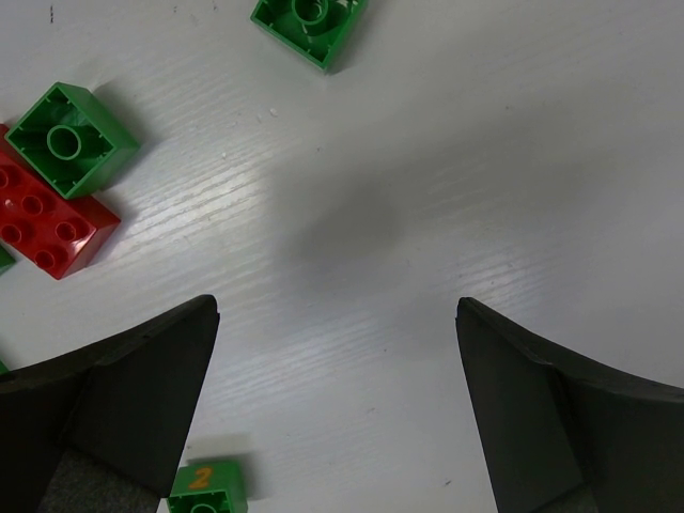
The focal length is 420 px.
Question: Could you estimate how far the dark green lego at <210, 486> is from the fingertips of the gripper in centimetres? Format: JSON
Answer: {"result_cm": 12.6}

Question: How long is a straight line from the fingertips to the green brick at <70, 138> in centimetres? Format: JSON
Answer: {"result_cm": 12.8}

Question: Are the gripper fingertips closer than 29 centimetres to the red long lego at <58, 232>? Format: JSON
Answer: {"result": true}

